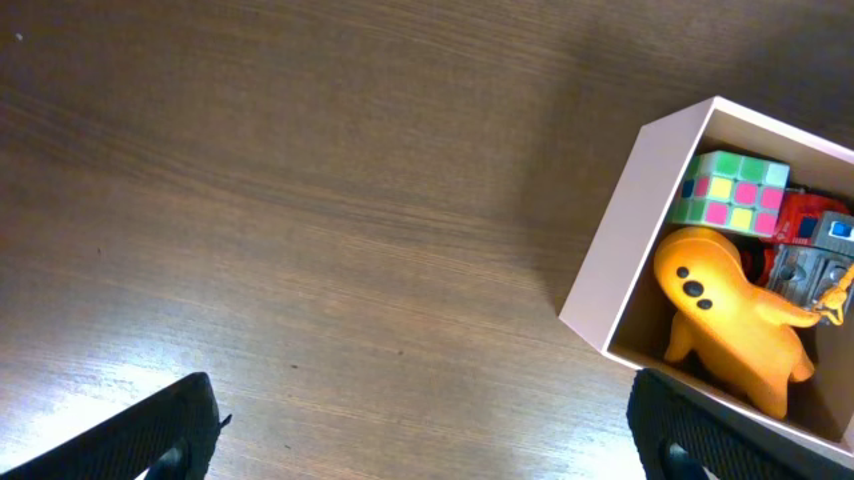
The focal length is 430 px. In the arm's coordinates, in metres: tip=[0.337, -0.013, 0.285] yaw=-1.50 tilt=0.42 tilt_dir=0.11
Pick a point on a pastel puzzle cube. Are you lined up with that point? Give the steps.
Pastel puzzle cube: at (734, 184)
Where the gripper would land: (434, 267)
Offset right in the picture ≈ 0.229 m
Offset up in the picture ≈ 0.073 m
Picture right, in the arm's axes = (cos(yaw), sin(yaw)) = (cos(-1.50), sin(-1.50)) = (0.071, -0.997)
Picture up, in the arm's axes = (-sin(yaw), cos(yaw)) = (0.997, 0.071)
Move = offset right · picture right + offset up · picture up = 0.229 · (0.071, -0.997) + 0.073 · (0.997, 0.071) = (0.089, -0.223) m
Goal = tip + move = (0.337, -0.013) + (0.089, -0.223) = (0.426, -0.236) m
Length of the move = √(0.089² + (-0.223)²) = 0.240 m
Lined up (within 0.02 m)? 0.240 ≥ 0.02, so no
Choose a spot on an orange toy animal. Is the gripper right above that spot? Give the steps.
Orange toy animal: at (734, 319)
Where the gripper would land: (434, 267)
Offset right in the picture ≈ 0.228 m
Offset up in the picture ≈ -0.029 m
Picture right, in the arm's axes = (cos(yaw), sin(yaw)) = (cos(-1.50), sin(-1.50)) = (0.071, -0.997)
Picture up, in the arm's axes = (-sin(yaw), cos(yaw)) = (0.997, 0.071)
Move = offset right · picture right + offset up · picture up = 0.228 · (0.071, -0.997) + (-0.029) · (0.997, 0.071) = (-0.013, -0.229) m
Goal = tip + move = (0.337, -0.013) + (-0.013, -0.229) = (0.324, -0.242) m
Length of the move = √((-0.013)² + (-0.229)²) = 0.229 m
Lined up (within 0.02 m)? 0.229 ≥ 0.02, so no
